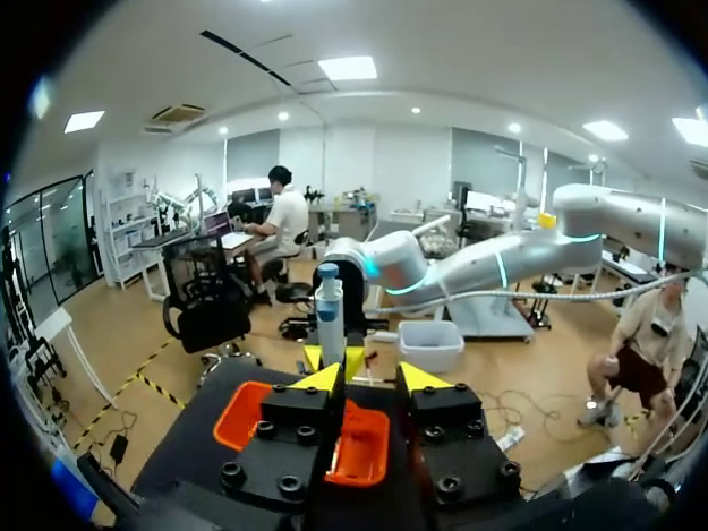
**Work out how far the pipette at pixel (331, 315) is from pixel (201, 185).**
Around 9.5 feet, point to point.

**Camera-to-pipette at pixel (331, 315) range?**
Depth: 0.7 feet.

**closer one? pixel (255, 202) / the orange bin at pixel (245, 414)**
Going with the orange bin at pixel (245, 414).

